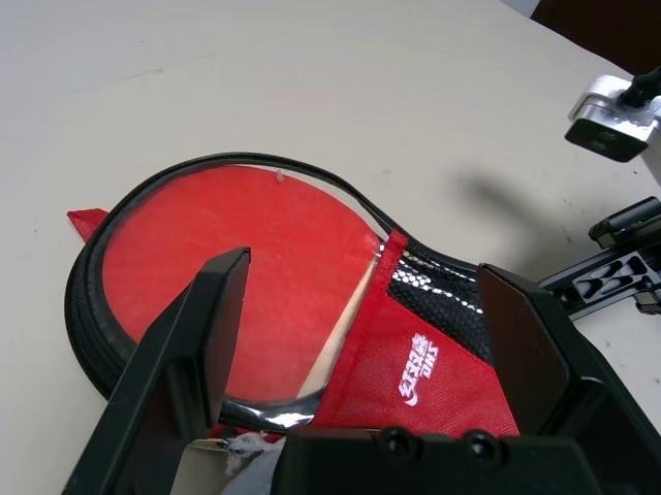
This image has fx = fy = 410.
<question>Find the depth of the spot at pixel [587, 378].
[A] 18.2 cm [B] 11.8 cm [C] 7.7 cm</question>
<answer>C</answer>
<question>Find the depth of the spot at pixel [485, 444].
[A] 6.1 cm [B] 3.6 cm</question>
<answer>A</answer>
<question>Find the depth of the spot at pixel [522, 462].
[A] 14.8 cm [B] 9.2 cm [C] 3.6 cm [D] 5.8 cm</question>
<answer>D</answer>
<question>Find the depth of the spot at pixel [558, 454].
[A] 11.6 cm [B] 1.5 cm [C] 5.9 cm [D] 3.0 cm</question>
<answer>C</answer>
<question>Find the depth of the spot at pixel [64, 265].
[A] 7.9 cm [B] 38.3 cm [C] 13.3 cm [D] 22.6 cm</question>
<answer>D</answer>
